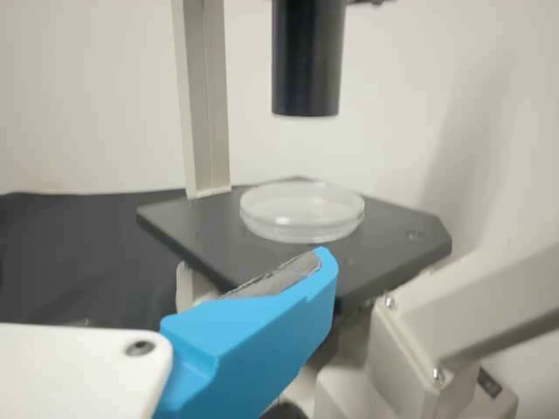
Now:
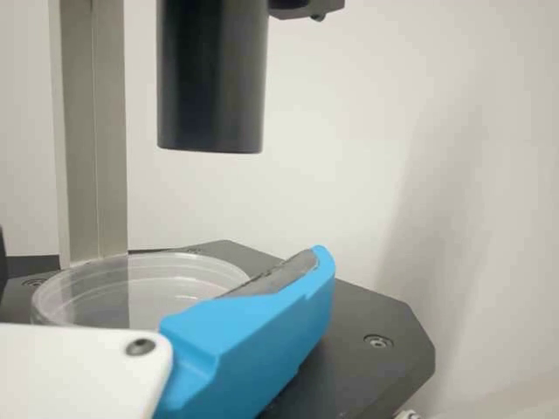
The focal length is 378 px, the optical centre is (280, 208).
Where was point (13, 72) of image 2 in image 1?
[104, 92]
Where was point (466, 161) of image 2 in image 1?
[472, 161]
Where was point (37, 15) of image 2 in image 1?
[123, 45]
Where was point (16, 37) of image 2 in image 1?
[106, 64]
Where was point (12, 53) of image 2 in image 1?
[103, 77]
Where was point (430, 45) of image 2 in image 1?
[443, 75]
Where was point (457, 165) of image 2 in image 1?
[465, 164]
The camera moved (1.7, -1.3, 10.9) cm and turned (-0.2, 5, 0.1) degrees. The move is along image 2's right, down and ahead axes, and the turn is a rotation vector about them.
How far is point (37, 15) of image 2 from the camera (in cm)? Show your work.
Match in image 1: (123, 45)
Lens distortion: small
With the camera's turn undone = (123, 45) rotated by (0.2, -5, -0.1) degrees = (82, 37)
Disparity in x = 82 - 37 = 45 px
Pixels from centre = 82 - 280 = -198 px
Depth = (focal length * move right - pixels from centre * move ahead) / disparity = (378 * 1.7 - (-198) * 10.9) / 45 = (642.6 - (-2158.2)) / 45 = 2800.8 / 45 = 62.2 cm
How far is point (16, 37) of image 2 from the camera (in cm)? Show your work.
Match in image 1: (106, 64)
Lens distortion: small
With the camera's turn undone = (106, 64) rotated by (0.2, -5, -0.1) degrees = (64, 56)
Disparity in x = 64 - 16 = 48 px
Pixels from centre = 64 - 280 = -216 px
Depth = (focal length * move right - pixels from centre * move ahead) / disparity = (378 * 1.7 - (-216) * 10.9) / 48 = (642.6 - (-2354.4)) / 48 = 2997 / 48 = 62.4 cm
